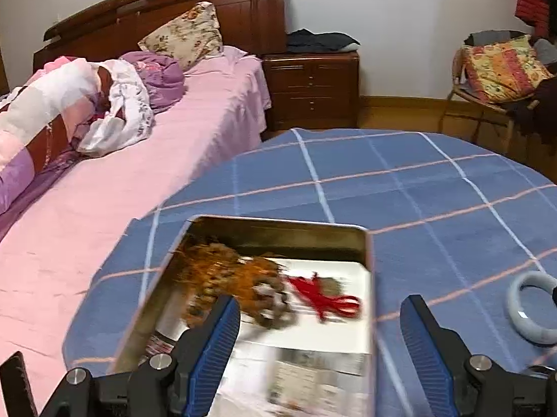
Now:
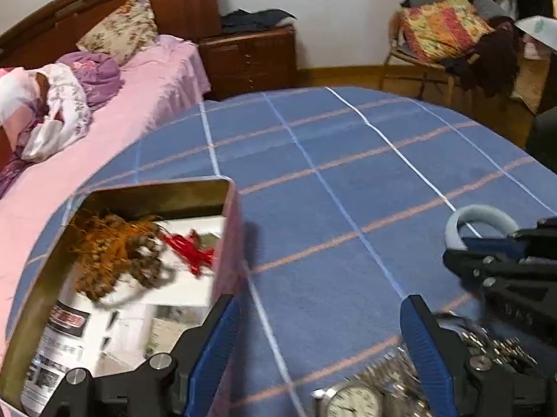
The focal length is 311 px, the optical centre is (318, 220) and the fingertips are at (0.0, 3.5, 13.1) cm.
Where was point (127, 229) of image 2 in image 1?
[240, 264]
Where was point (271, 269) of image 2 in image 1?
[393, 319]
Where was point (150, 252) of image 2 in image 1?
[269, 291]
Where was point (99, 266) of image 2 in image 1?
[211, 300]
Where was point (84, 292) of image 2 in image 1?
[193, 325]
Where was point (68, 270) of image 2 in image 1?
[169, 298]
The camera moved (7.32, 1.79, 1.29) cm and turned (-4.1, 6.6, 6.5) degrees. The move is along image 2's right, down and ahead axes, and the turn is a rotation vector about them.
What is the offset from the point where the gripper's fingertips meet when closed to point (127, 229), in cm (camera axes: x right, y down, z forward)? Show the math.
Match in image 1: (240, 264)
Lens distortion: too large to triangulate
Estimated depth ≈ 20.9 cm
Right of the camera ≈ -14.9 cm
Down from the camera ≈ 0.7 cm
From the fingertips = (right, down, depth) − fingertips = (-14.9, 0.7, 20.9) − (0.0, 3.5, 13.1) = (-14.9, -2.8, 7.8) cm
Would closing now pinch that exact spot? no
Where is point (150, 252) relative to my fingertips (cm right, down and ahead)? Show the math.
Match in image 1: (269, 291)
Lens distortion: too large to triangulate
Estimated depth ≈ 20.3 cm
Right of the camera ≈ -12.3 cm
Down from the camera ≈ 2.3 cm
From the fingertips = (right, down, depth) − fingertips = (-12.3, 2.3, 20.3) − (0.0, 3.5, 13.1) = (-12.3, -1.2, 7.2) cm
Would closing now pinch that exact spot? no
